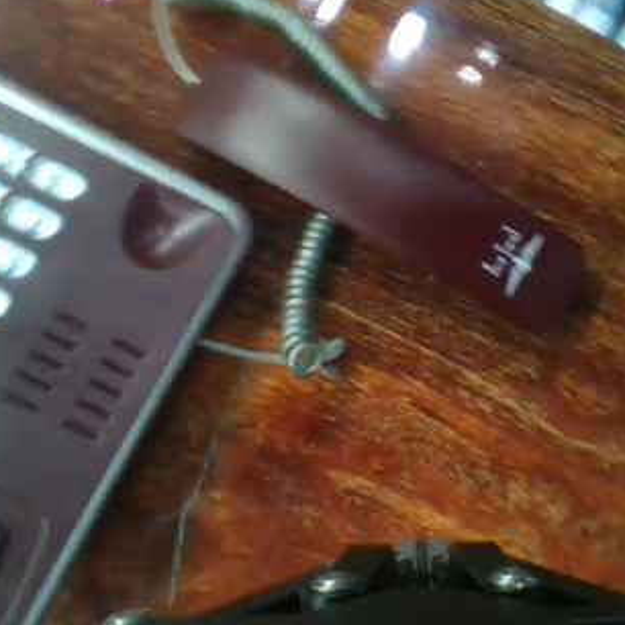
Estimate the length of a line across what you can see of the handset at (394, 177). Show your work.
Actual size: about 4.6 cm
Endpoints: (363, 233), (415, 141)
Size in pixels = sqrt((415 - 363)^2 + (233 - 141)^2) = 106 px
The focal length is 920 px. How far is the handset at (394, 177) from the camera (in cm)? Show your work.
Distance from the camera = focal length * actual size / size in pixels = 920 * 4.6 / 106 = 39.9 cm
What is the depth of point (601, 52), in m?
0.442
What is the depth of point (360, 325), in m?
0.421
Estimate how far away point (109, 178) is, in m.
0.377
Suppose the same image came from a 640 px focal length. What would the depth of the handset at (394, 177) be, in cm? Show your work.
Distance from the camera = focal length * actual size / size in pixels = 640 * 4.6 / 106 = 27.8 cm
